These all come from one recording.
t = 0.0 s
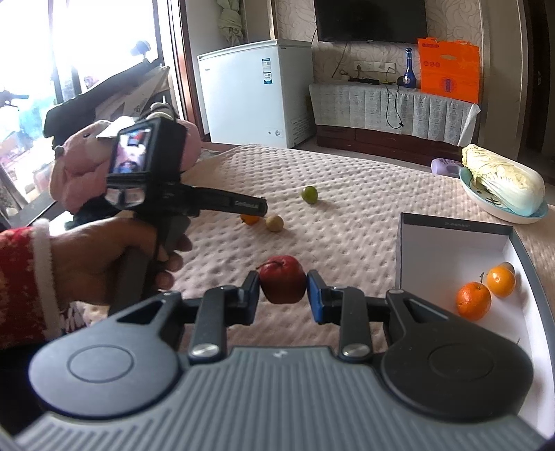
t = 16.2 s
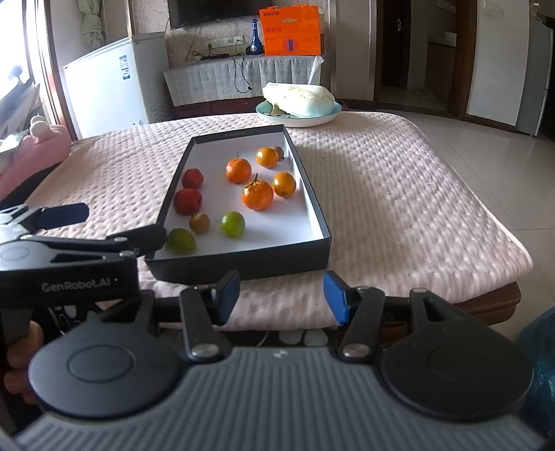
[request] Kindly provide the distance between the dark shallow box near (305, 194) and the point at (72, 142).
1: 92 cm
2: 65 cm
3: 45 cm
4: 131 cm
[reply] 1
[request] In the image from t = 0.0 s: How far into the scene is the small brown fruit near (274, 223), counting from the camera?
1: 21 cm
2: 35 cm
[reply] 2
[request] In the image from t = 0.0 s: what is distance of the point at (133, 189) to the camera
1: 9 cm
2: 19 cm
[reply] 2
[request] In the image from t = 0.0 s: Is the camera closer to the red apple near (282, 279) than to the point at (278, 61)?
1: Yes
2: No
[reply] 1
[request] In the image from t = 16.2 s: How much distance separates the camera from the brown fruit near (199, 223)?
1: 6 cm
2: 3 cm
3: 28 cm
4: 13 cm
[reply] 3
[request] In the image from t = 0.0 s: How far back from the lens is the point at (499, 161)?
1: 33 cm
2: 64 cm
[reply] 1
